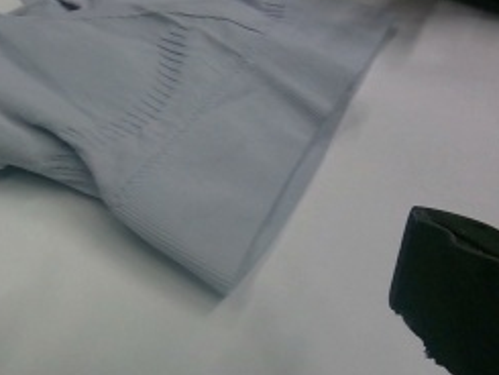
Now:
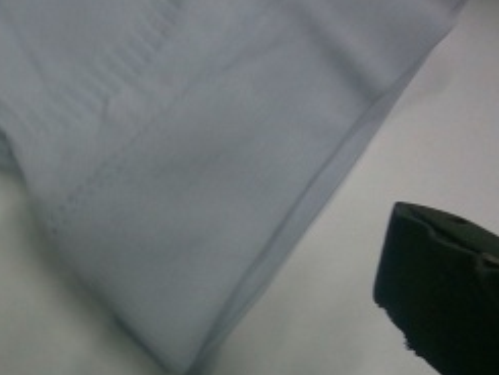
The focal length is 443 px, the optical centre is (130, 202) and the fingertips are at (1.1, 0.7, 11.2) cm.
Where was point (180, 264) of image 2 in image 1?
[212, 221]
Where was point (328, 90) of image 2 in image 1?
[288, 118]
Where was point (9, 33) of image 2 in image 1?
[65, 95]
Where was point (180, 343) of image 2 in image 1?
[224, 265]
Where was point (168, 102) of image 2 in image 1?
[182, 126]
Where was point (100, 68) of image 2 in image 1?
[132, 110]
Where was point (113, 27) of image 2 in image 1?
[136, 87]
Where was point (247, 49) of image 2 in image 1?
[228, 95]
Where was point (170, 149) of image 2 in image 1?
[189, 153]
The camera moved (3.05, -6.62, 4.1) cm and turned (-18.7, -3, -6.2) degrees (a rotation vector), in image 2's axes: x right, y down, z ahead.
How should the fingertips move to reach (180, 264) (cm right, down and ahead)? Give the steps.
In image 1: (212, 221)
Lens distortion: small
Without the rotation = (212, 221) rotated by (18.7, 3, 6.2) degrees = (245, 83)
Shift in y = 83 − 264 = -181 px
Pixels from centre = 83 − 202 = -119 px
Depth = (focal length × move down − pixels from centre × move ahead) / shift = (443 × (-6.62) − (-119) × 4.1) / (-181) = (-2932.66 − (-487.9)) / (-181) = -2444.76 / (-181) = 13.5 cm
Right of the camera = (x − centre x) × depth / focal length = (180 − 130) × 13.5 / 443 = 1.5 cm
Down from the camera = (y − centre y) × depth / focal length = (264 − 202) × 13.5 / 443 = 1.9 cm
From the fingertips = (right, down, depth) − fingertips = (1.5, 1.9, 13.5) − (1.1, 0.7, 11.2) = (0.4, 1.2, 2.3) cm
Would the fingertips close on that exact spot? no
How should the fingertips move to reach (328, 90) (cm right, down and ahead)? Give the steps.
In image 1: (288, 118)
Lens distortion: small
Without the rotation = (288, 118) rotated by (18.7, 3, 6.2) degrees = (354, -29)
Shift in y = -29 − 90 = -119 px
Pixels from centre = -29 − 202 = -231 px
Depth = (focal length × move down − pixels from centre × move ahead) / shift = (443 × (-6.62) − (-231) × 4.1) / (-119) = (-2932.66 − (-947.1)) / (-119) = -1985.56 / (-119) = 16.7 cm
Right of the camera = (x − centre x) × depth / focal length = (328 − 130) × 16.7 / 443 = 7.5 cm
Down from the camera = (y − centre y) × depth / focal length = (90 − 202) × 16.7 / 443 = -4.2 cm
From the fingertips = (right, down, depth) − fingertips = (7.5, -4.2, 16.7) − (1.1, 0.7, 11.2) = (6.4, -4.9, 5.5) cm
Would the fingertips close on that exact spot? no
